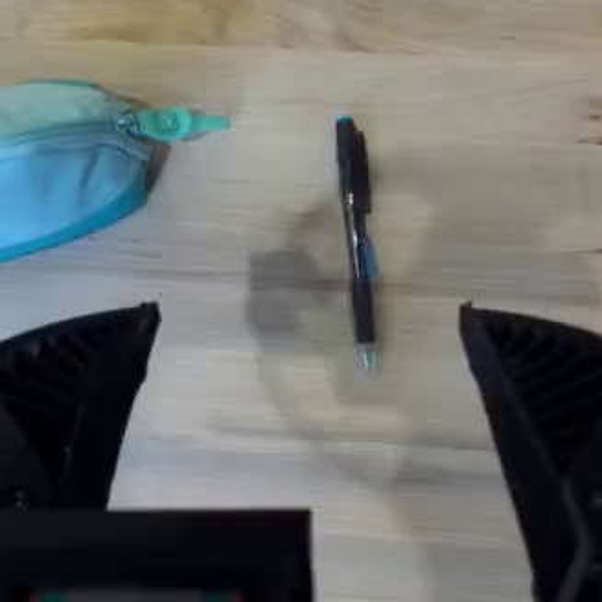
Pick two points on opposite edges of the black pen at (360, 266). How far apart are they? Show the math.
True size ≈ 14.6 cm
Endpoints: (349, 116), (369, 369)
Size in pixels = √((369 − 349)² + (369 − 116)²) = 254 px
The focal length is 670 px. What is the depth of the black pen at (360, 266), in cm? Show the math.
Distance = focal length × true size / size in pixels = 670 × 14.6 / 254 = 38.5 cm
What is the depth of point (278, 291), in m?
0.396
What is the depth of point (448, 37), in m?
0.380
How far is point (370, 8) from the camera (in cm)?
38.1
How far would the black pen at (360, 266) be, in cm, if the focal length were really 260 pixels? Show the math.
Distance = focal length × true size / size in pixels = 260 × 14.6 / 254 = 14.9 cm
